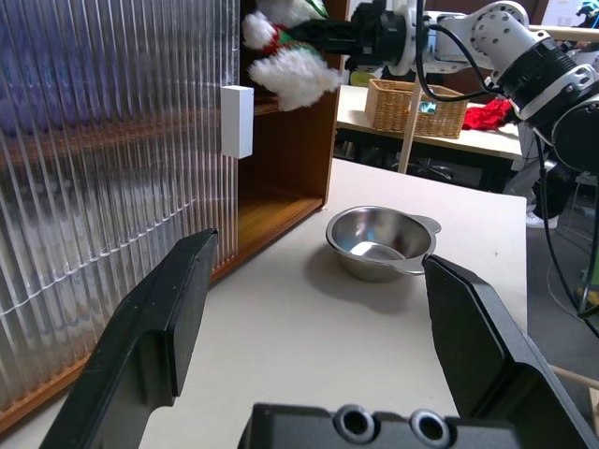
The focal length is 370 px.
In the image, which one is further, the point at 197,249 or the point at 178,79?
the point at 178,79

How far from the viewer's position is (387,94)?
1031mm

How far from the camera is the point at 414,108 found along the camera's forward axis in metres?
0.897

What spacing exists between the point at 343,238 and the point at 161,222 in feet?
0.731

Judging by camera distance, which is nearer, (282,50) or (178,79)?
(178,79)

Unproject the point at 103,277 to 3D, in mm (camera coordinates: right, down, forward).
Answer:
(-131, 35, 246)

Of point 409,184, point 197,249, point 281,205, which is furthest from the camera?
point 409,184

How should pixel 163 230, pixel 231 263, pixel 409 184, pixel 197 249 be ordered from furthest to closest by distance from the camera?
pixel 409 184 > pixel 231 263 > pixel 163 230 > pixel 197 249

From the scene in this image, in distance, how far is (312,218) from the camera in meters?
0.517

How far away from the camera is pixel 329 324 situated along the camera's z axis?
1.090 ft

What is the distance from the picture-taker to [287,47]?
1.134ft

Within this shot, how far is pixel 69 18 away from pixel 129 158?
8.2cm

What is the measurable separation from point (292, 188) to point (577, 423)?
1.634 feet

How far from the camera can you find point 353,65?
0.383 meters

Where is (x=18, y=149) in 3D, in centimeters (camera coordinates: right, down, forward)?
(-13.9, -3.8, 18.0)

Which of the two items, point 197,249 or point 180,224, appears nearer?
point 197,249

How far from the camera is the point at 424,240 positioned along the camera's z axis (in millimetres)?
409

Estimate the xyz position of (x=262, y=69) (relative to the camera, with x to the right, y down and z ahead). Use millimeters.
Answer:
(-33, -139, 329)

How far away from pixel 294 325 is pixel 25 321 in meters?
0.196

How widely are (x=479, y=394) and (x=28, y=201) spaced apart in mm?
219

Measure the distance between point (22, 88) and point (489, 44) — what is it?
0.369 meters

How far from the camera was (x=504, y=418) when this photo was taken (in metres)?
0.072

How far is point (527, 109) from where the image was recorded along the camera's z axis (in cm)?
33.9
